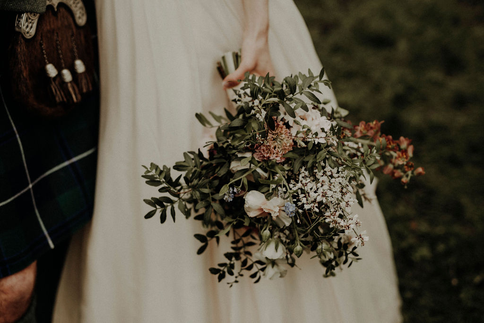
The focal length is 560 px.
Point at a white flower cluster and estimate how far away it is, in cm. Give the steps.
Position in the image: (326, 196)
Edge pixels: (299, 172), (360, 224)
Apparent span = √((360 − 299)² + (224 − 172)²) = 80 px
Actual span ≈ 12.8 cm
Distance from the camera = focal length × actual span / apparent span = 560 × 12.8 / 80 = 89.6 cm
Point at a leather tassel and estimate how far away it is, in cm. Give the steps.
Position in the image: (55, 83)
Edge pixels: (48, 63), (60, 102)
Apparent span = √((60 − 48)² + (102 − 63)²) = 41 px
Actual span ≈ 7.6 cm
Distance from the camera = focal length × actual span / apparent span = 560 × 7.6 / 41 = 103.8 cm
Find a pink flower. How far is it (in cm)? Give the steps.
Position in the image: (266, 207)
Edge pixels: (244, 197), (291, 220)
Apparent span = √((291 − 244)² + (220 − 197)²) = 52 px
Actual span ≈ 8.2 cm
Distance from the camera = focal length × actual span / apparent span = 560 × 8.2 / 52 = 88.3 cm
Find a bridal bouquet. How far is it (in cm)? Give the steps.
Position in the image: (280, 178)
Edge pixels: (146, 217), (408, 140)
Apparent span = √((408 − 146)² + (217 − 140)²) = 273 px
Actual span ≈ 45.5 cm
Distance from the camera = focal length × actual span / apparent span = 560 × 45.5 / 273 = 93.3 cm
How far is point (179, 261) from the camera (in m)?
1.071
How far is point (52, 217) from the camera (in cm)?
111.3
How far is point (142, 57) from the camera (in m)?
1.055
